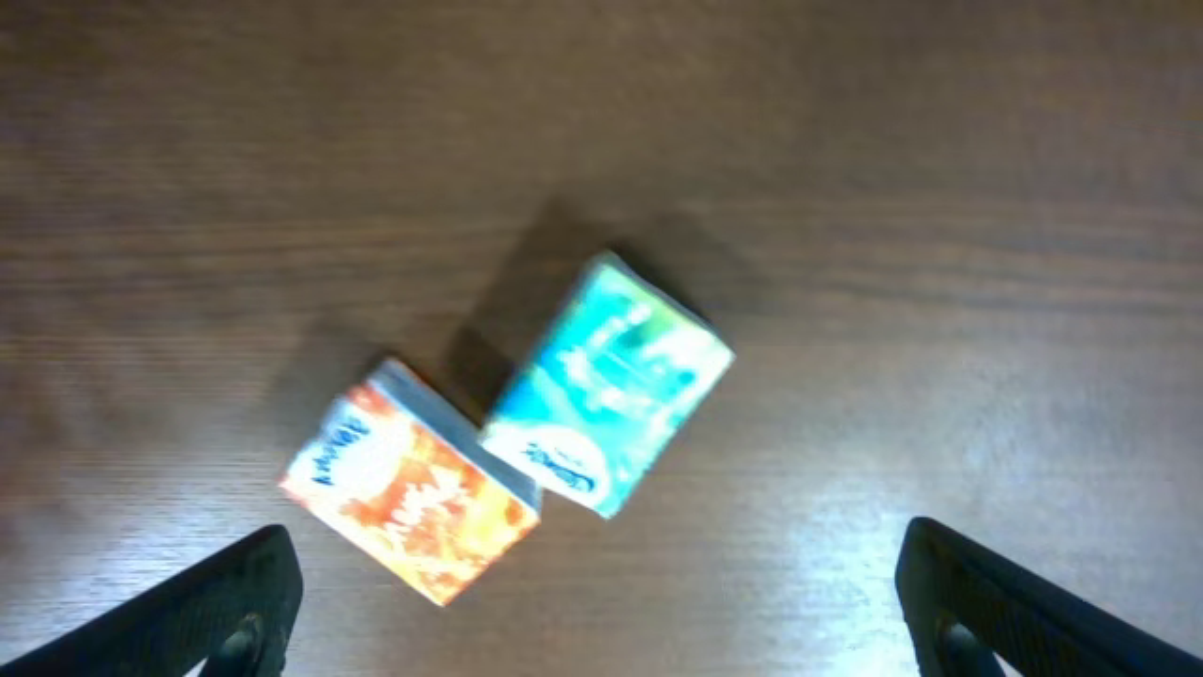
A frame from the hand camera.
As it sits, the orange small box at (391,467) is 2.7 centimeters tall.
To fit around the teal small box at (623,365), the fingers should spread 7.4 centimeters.
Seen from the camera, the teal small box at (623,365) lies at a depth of 19.4 centimeters.
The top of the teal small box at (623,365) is 2.7 centimeters above the table.
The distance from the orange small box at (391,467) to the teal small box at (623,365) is 8.2 centimeters.
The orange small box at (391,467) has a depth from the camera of 19.9 centimeters.
